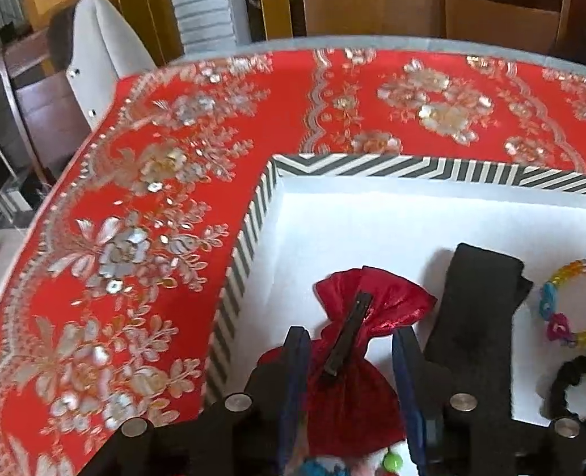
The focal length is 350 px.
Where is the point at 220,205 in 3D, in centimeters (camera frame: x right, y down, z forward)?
(-5.8, -2.6, 27.5)

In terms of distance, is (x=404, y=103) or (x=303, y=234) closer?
(x=303, y=234)

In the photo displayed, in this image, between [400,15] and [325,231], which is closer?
[325,231]

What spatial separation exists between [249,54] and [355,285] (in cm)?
37.9

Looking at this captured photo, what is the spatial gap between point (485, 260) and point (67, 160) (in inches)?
43.04

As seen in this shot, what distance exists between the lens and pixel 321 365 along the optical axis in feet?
0.52

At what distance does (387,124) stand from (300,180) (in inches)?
4.92

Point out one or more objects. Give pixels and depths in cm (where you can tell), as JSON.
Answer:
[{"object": "red floral tablecloth", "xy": [154, 207], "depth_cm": 28.7}, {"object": "orange bead bracelet", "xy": [577, 303]}, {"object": "black hair clip", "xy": [347, 337], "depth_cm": 16.4}, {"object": "red satin pouch", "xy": [353, 377], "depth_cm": 15.1}, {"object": "black case", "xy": [477, 320], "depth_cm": 14.9}]

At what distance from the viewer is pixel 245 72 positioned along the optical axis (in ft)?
1.40

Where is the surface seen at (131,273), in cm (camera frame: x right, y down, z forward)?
(-12.4, 2.5, 24.6)

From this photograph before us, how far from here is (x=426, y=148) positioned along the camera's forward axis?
0.940 ft

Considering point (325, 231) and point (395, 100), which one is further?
point (395, 100)

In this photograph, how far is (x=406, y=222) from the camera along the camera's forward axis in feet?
0.76

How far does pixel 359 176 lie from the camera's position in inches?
9.48

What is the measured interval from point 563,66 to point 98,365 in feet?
2.35

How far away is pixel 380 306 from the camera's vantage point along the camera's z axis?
18.0 cm

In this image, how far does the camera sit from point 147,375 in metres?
0.19

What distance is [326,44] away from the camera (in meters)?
0.47
